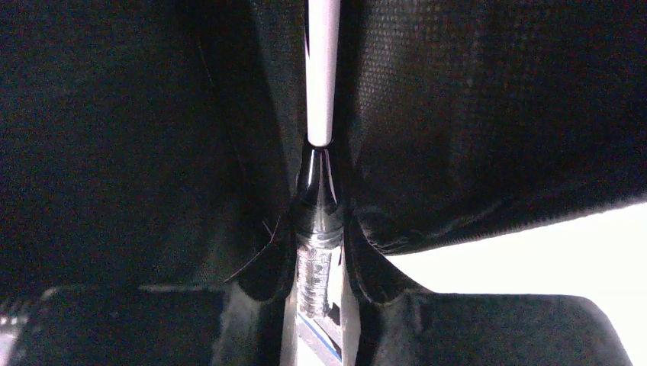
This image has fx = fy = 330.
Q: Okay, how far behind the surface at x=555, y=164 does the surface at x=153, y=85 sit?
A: 0.062 metres
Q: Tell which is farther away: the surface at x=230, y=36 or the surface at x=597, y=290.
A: the surface at x=230, y=36
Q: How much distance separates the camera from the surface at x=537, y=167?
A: 0.109 metres
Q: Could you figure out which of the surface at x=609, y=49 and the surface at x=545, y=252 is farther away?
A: the surface at x=545, y=252
